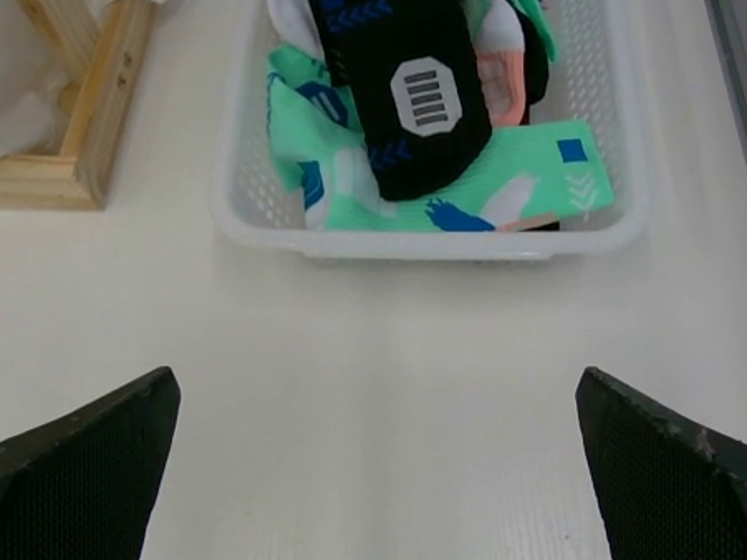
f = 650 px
Does the basket at (592, 77) appear on the right-hand side relative to the gripper? yes
In gripper-forward terms, how far away is the basket at (592, 77) from the tips? 32.1cm
